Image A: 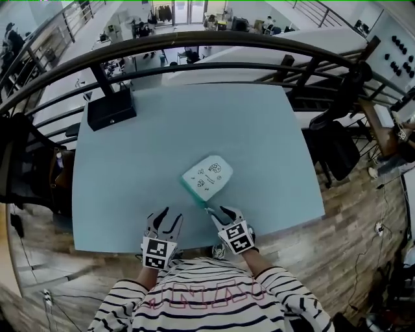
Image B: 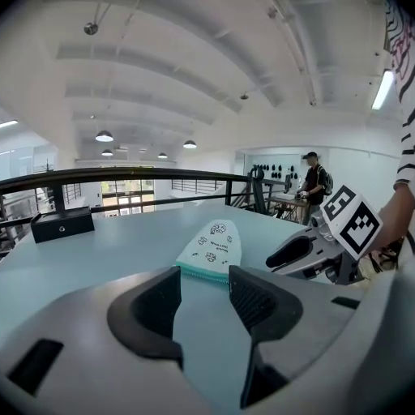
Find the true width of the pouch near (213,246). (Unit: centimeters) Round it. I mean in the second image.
12 centimetres, roughly.

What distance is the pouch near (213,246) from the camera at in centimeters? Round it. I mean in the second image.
About 28 centimetres from the camera.

